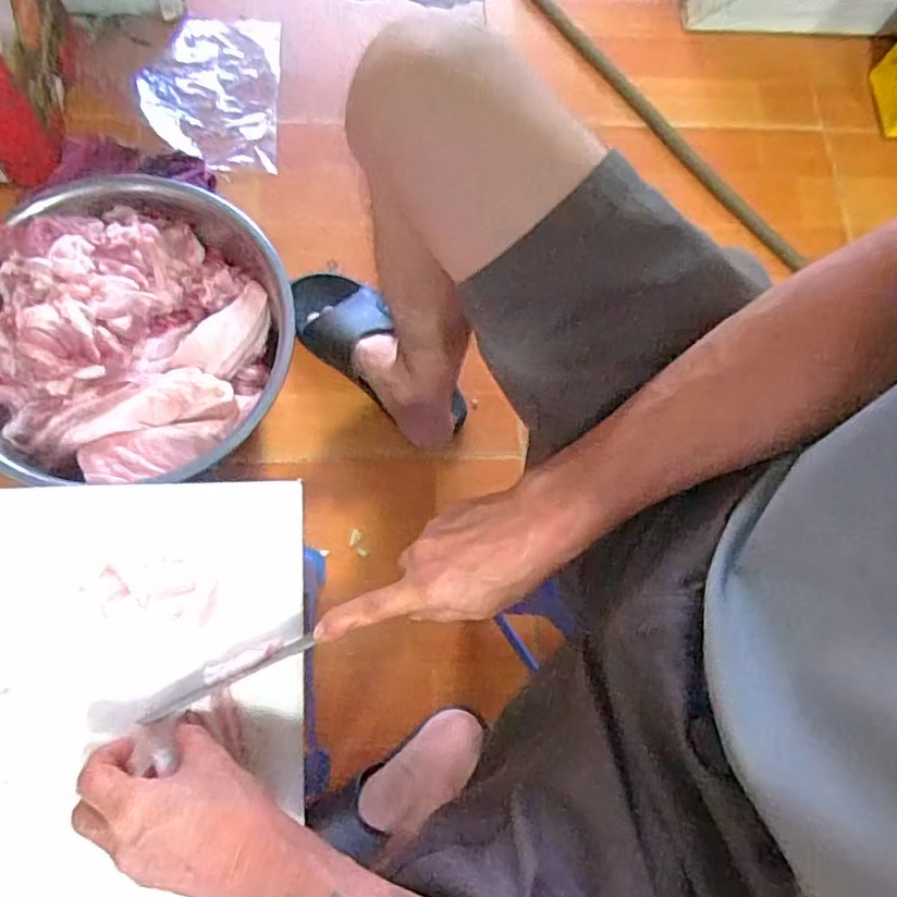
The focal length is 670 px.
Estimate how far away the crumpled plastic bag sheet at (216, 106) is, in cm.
92.9
